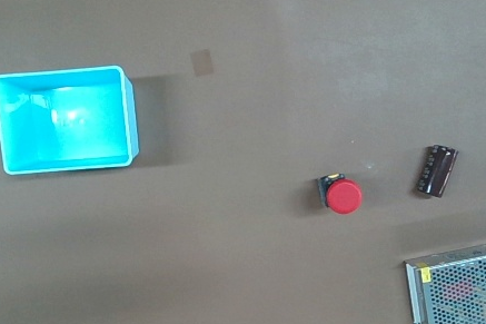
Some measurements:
Question: Does the red button measure less than 9 cm from side to side? Return a boolean.
Answer: true

Question: i need the depth for the red button
(in centimeters) Digits only.
Answer: 47.9

